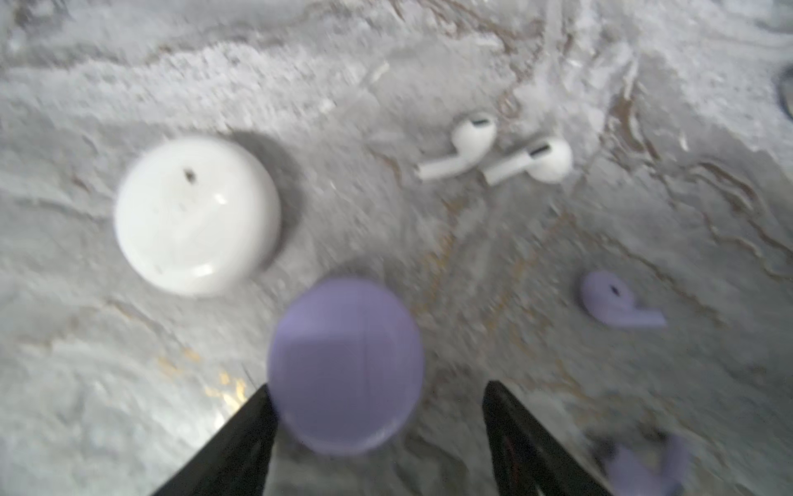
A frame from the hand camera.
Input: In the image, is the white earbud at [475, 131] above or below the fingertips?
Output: In the image, the white earbud at [475, 131] is above the fingertips.
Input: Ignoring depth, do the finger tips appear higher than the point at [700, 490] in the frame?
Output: Yes.
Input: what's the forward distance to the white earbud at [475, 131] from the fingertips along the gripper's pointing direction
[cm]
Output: 4.1 centimeters ahead.
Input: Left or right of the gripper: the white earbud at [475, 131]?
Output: That's right.
